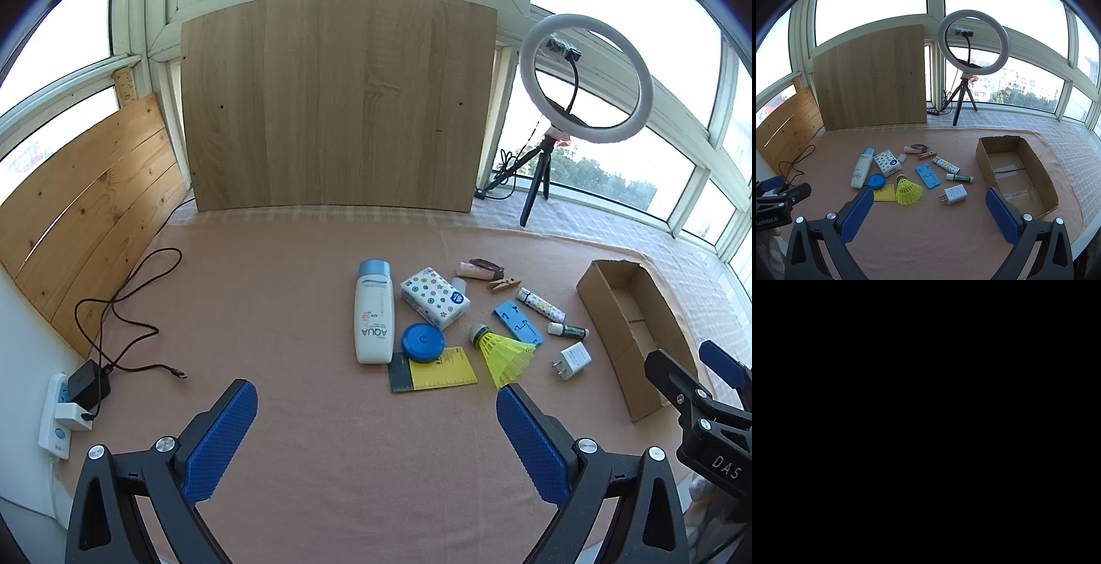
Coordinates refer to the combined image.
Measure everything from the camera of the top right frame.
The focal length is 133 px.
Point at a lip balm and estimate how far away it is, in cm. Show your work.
Position in the image: (960, 178)
Edge pixels: (945, 176), (973, 180)
Apparent size = sqrt((973 - 945)^2 + (180 - 176)^2) = 28 px
Real size: about 7.1 cm
Depth = focal length * real size / apparent size = 133 * 7.1 / 28 = 33.7 cm
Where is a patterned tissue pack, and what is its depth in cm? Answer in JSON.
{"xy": [888, 162], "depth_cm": 35.4}
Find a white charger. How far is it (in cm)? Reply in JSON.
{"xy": [953, 195], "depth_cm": 28.4}
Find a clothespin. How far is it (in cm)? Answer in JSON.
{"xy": [927, 155], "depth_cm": 39.5}
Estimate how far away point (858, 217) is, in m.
0.077
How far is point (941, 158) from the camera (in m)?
0.397
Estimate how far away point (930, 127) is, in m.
0.521
